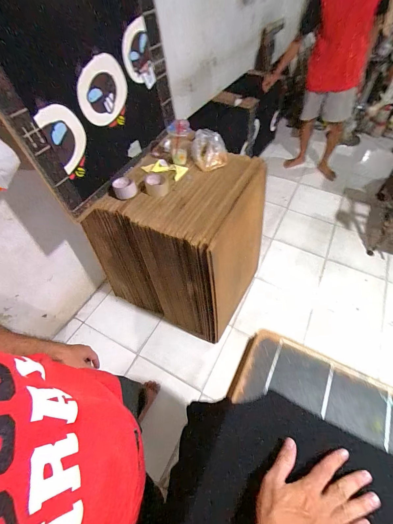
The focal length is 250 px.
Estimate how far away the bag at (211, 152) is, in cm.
111.8
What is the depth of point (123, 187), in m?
0.950
